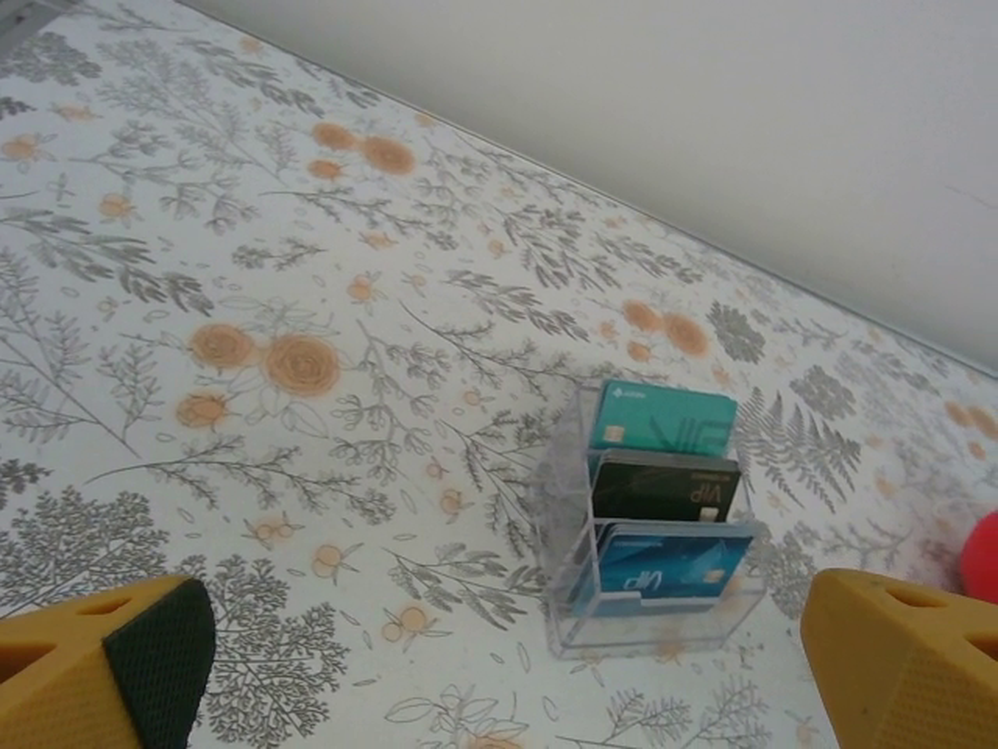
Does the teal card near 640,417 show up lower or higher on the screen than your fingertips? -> Higher.
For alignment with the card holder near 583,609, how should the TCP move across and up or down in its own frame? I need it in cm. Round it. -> 4 centimetres right / 15 centimetres down.
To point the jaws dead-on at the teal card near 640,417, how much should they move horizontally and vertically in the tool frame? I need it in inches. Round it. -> 3 inches right / 3 inches down.
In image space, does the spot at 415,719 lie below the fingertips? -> Yes.
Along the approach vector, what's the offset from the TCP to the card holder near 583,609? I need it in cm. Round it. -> About 15 centimetres.
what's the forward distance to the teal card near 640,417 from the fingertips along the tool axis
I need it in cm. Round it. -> About 21 centimetres.
